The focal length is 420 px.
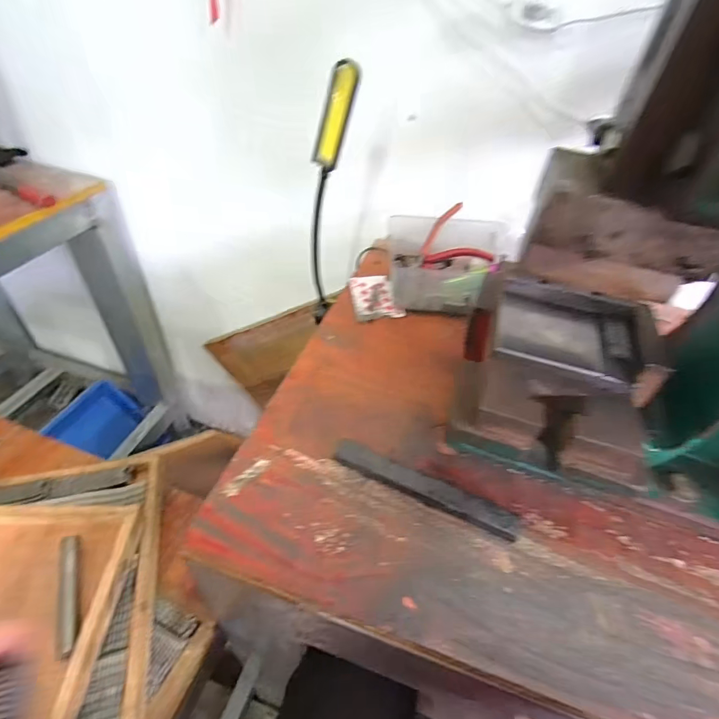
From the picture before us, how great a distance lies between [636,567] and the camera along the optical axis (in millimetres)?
307

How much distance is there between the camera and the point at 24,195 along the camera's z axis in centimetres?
64.9

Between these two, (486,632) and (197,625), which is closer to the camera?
(486,632)

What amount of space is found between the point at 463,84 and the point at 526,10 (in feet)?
0.319

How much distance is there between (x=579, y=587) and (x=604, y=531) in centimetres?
5.6

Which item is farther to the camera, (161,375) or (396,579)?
(161,375)

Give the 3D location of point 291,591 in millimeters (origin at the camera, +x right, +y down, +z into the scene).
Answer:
(-48, 161, 290)

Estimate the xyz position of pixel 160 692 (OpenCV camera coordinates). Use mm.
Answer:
(-187, 313, 391)

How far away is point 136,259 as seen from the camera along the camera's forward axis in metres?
0.839

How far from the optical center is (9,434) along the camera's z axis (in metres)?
0.590

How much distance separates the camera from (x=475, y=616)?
27.8cm

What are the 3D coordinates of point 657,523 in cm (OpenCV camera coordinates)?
(23.5, 13.0, 32.9)

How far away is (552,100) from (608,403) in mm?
347

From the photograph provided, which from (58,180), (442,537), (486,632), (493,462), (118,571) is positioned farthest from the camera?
(58,180)

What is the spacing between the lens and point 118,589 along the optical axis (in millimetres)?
410

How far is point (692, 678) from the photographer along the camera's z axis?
0.263 metres

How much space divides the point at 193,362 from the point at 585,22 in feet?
3.244

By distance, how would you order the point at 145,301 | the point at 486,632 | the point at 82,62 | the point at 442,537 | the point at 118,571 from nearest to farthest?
the point at 486,632
the point at 442,537
the point at 118,571
the point at 82,62
the point at 145,301

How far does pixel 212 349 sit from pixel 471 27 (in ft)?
2.455

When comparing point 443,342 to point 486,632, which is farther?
point 443,342

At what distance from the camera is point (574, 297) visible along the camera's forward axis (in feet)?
1.103

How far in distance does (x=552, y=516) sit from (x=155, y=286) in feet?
2.843

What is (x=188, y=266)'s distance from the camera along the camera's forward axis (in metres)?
0.826
